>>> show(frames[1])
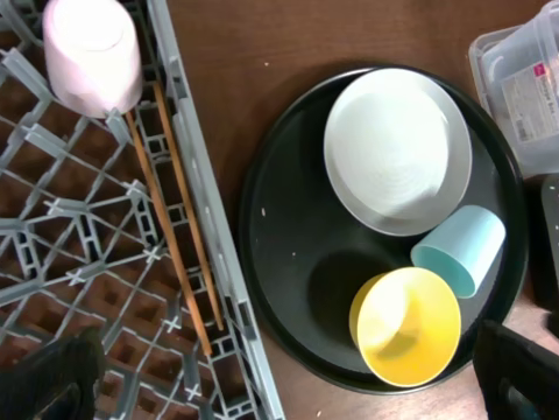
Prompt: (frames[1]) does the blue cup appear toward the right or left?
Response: Right

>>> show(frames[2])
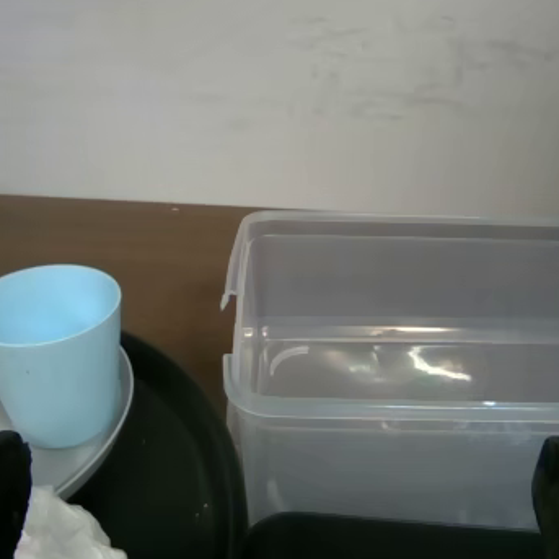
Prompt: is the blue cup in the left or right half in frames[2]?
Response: Left

